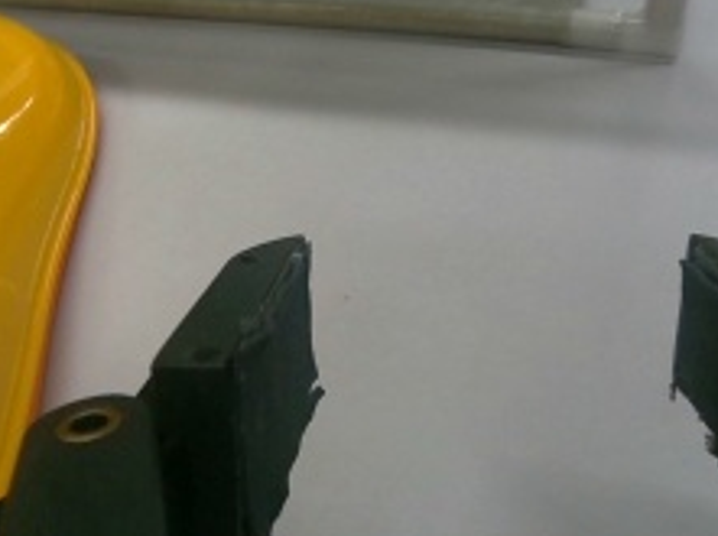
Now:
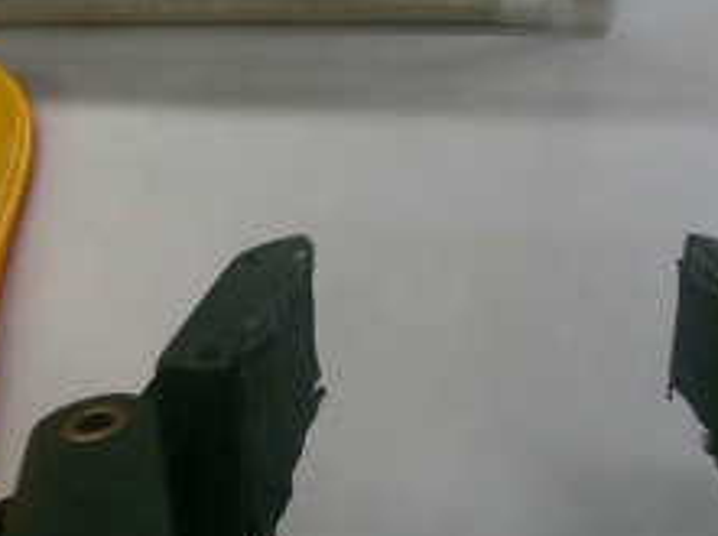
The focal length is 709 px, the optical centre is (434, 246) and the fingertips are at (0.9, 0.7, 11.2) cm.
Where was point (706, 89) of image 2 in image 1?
out of view
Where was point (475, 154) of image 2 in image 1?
[537, 173]
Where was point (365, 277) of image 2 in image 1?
[399, 284]
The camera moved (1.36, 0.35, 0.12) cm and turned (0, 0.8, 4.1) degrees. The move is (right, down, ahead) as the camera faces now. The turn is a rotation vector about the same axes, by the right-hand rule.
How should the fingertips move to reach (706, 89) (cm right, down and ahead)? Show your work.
Same point in image 1: out of view, so can't triangulate
Depth by eye ≈ 19.0 cm
Right of the camera = (x - centre x) × depth / focal length = (706 - 434) × 19.0 / 709 = 7.3 cm
Down from the camera = (y - centre y) × depth / focal length = (89 - 246) × 19.0 / 709 = -4.2 cm
Offset = (right, down, depth) - fingertips = (7.3, -4.2, 19.0) - (0.9, 0.7, 11.2) = (6.4, -4.9, 7.8) cm
Between the fingers? no
